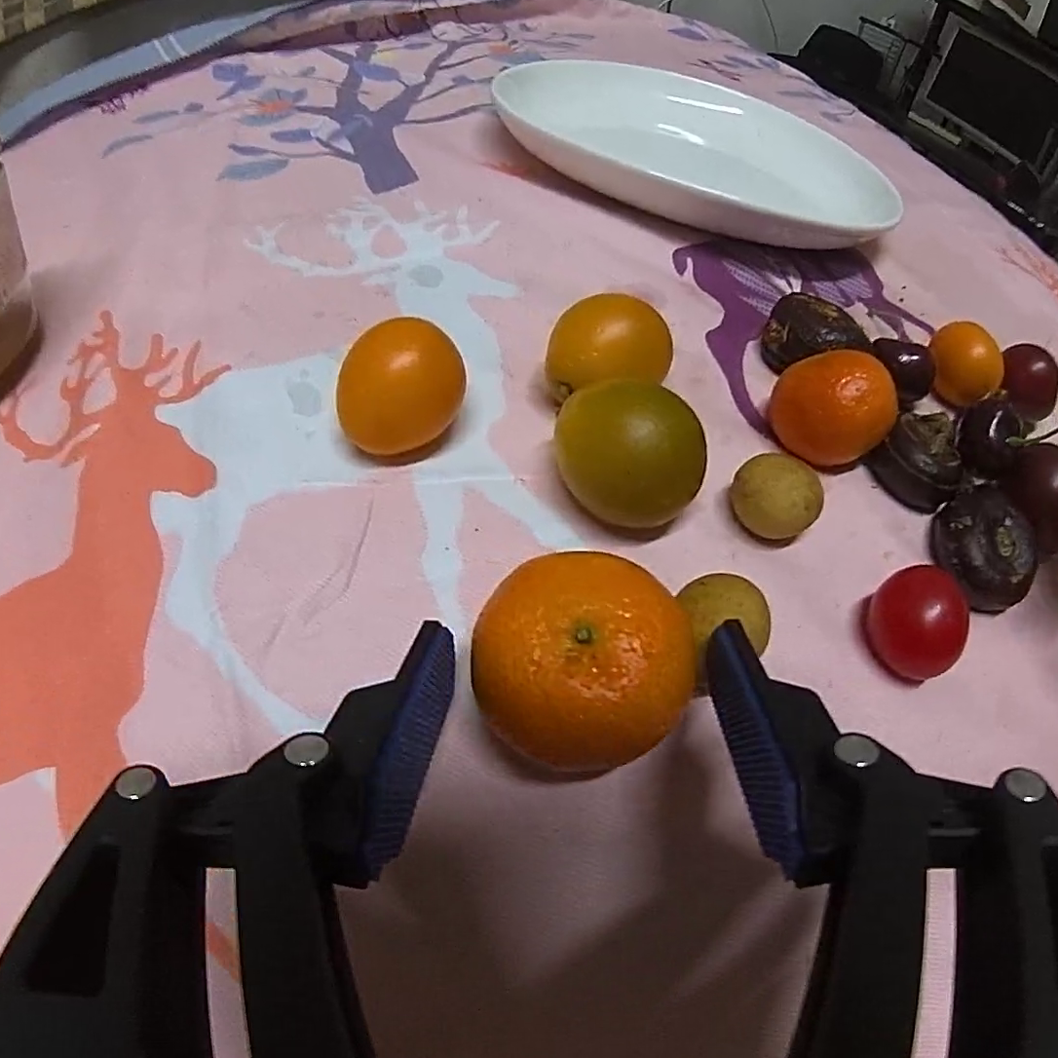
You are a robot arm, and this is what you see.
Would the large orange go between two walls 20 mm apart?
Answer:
nope
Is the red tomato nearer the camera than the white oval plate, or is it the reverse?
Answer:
the red tomato
